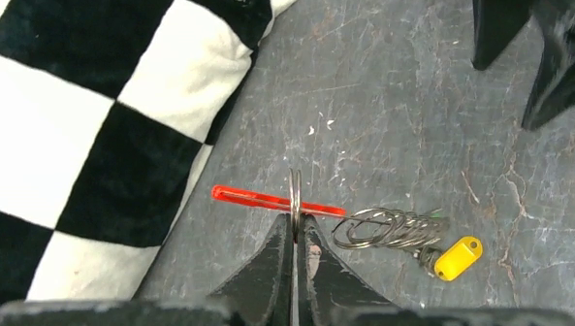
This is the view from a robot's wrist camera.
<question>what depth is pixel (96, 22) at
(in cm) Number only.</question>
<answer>46</answer>
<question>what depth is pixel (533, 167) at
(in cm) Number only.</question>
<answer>36</answer>
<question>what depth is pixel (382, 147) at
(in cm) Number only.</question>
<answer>45</answer>
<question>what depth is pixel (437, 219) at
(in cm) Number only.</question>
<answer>39</answer>
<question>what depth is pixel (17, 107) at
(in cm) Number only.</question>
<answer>44</answer>
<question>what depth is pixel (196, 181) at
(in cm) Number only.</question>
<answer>57</answer>
